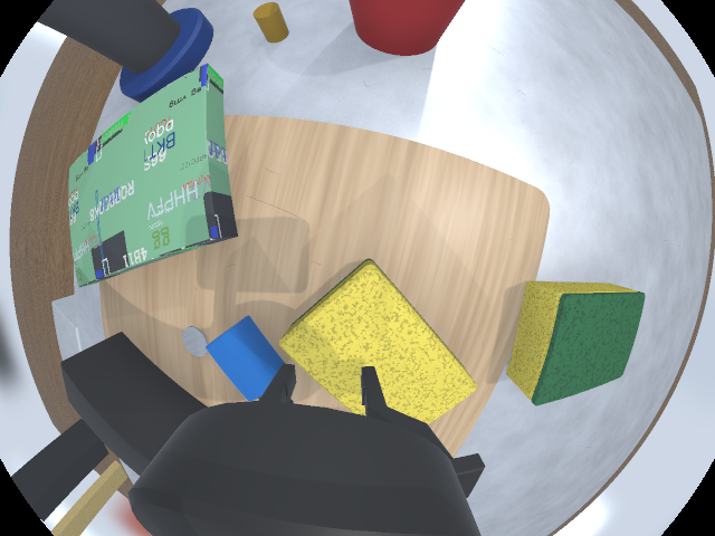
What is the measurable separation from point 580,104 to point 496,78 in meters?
0.087

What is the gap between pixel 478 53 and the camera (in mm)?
114

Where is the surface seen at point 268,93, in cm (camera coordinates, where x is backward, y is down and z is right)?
(-12.2, -10.7, -5.5)

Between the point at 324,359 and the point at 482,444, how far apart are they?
16.5cm

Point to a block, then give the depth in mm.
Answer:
(126,399), 104 mm

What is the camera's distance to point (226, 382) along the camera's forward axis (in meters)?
0.149

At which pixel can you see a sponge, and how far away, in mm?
(378, 341), 114 mm

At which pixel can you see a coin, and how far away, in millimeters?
(194, 341), 143 millimeters

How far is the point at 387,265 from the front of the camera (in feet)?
0.442

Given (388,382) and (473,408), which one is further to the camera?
(473,408)

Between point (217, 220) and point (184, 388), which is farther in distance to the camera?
point (184, 388)

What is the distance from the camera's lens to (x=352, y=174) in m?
0.128

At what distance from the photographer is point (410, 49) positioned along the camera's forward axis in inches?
4.31

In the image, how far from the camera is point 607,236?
130mm

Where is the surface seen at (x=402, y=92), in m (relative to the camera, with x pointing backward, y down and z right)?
(-0.121, -0.103, 0.027)

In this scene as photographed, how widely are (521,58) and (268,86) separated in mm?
182

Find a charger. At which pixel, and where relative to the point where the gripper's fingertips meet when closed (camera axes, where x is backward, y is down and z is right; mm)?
(246,357), offset (-11, -1, -45)

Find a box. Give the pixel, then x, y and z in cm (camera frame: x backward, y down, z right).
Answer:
(153,182), at (-10.6, -4.9, -11.8)

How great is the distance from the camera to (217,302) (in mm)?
140

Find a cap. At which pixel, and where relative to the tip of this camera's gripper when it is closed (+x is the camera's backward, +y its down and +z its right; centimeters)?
(272,22), offset (1.0, -19.8, -3.9)

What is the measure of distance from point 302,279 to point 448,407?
4.30 inches

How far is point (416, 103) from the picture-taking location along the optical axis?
12.2 centimetres
